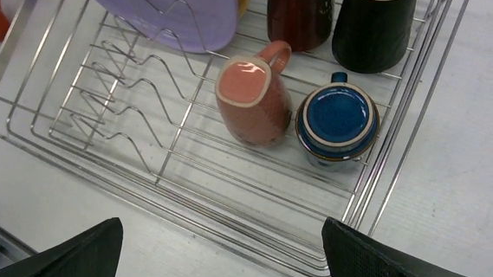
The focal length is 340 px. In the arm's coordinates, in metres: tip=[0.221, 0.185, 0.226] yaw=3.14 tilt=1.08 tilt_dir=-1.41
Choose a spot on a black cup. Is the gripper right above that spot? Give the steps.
Black cup: at (376, 9)
Where the gripper would land: (283, 226)
Error right in the image: about 0.090 m
Error up in the image: about 0.163 m
Image right, in the arm's axes = (cos(yaw), sin(yaw)) = (cos(3.14), sin(3.14)) = (-1.000, 0.002)
Image up, in the arm's axes = (-sin(yaw), cos(yaw)) = (-0.002, -1.000)
Move = error right * image right + error up * image up = 0.090 * (-1.000, 0.002) + 0.163 * (-0.002, -1.000) = (-0.090, -0.163) m
New position = tip + move = (0.221, 0.185) + (-0.090, -0.163) = (0.131, 0.022) m
Length of the move = sqrt((-0.090)^2 + (-0.163)^2) = 0.186 m
Lined up (within 0.02 m)? 0.186 >= 0.02, so no
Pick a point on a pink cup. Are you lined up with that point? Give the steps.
Pink cup: at (252, 99)
Where the gripper would land: (283, 226)
Error right in the image: about -0.006 m
Error up in the image: about 0.094 m
Image right, in the arm's axes = (cos(yaw), sin(yaw)) = (cos(3.14), sin(3.14)) = (-1.000, 0.002)
Image up, in the arm's axes = (-sin(yaw), cos(yaw)) = (-0.002, -1.000)
Move = error right * image right + error up * image up = -0.006 * (-1.000, 0.002) + 0.094 * (-0.002, -1.000) = (0.006, -0.094) m
New position = tip + move = (0.221, 0.185) + (0.006, -0.094) = (0.227, 0.091) m
Length of the move = sqrt(0.006^2 + (-0.094)^2) = 0.094 m
Lined up (within 0.02 m)? 0.094 >= 0.02, so no
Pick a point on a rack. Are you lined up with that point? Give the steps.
Rack: at (112, 177)
Where the gripper would land: (283, 226)
Error right in the image: about -0.209 m
Error up in the image: about 0.061 m
Image right, in the arm's axes = (cos(yaw), sin(yaw)) = (cos(3.14), sin(3.14)) = (-1.000, 0.002)
Image up, in the arm's axes = (-sin(yaw), cos(yaw)) = (-0.002, -1.000)
Move = error right * image right + error up * image up = -0.209 * (-1.000, 0.002) + 0.061 * (-0.002, -1.000) = (0.209, -0.061) m
New position = tip + move = (0.221, 0.185) + (0.209, -0.061) = (0.430, 0.124) m
Length of the move = sqrt(0.209^2 + (-0.061)^2) = 0.218 m
Lined up (within 0.02 m)? 0.218 >= 0.02, so no
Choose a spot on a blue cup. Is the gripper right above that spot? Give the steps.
Blue cup: at (337, 121)
Where the gripper would land: (283, 226)
Error right in the image: about 0.056 m
Error up in the image: about 0.074 m
Image right, in the arm's axes = (cos(yaw), sin(yaw)) = (cos(3.14), sin(3.14)) = (-1.000, 0.002)
Image up, in the arm's axes = (-sin(yaw), cos(yaw)) = (-0.002, -1.000)
Move = error right * image right + error up * image up = 0.056 * (-1.000, 0.002) + 0.074 * (-0.002, -1.000) = (-0.056, -0.074) m
New position = tip + move = (0.221, 0.185) + (-0.056, -0.074) = (0.165, 0.111) m
Length of the move = sqrt((-0.056)^2 + (-0.074)^2) = 0.093 m
Lined up (within 0.02 m)? 0.093 >= 0.02, so no
